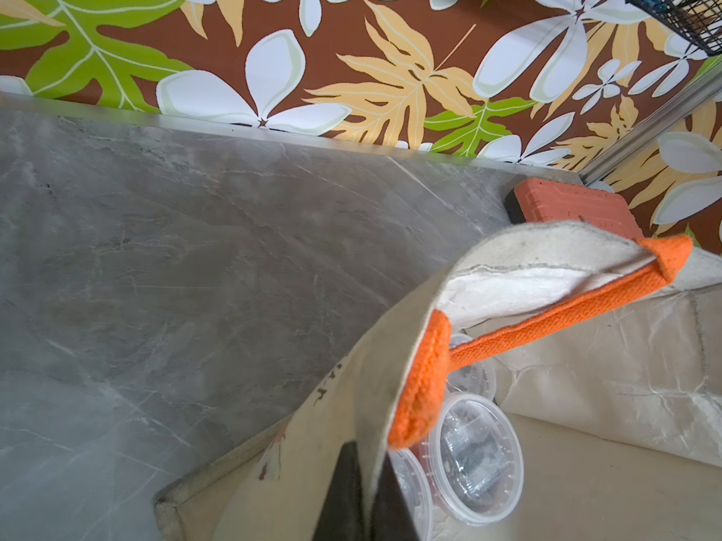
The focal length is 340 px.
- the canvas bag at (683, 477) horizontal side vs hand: right
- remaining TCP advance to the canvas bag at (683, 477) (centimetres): 8.6
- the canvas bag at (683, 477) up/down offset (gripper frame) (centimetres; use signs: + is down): 13.4
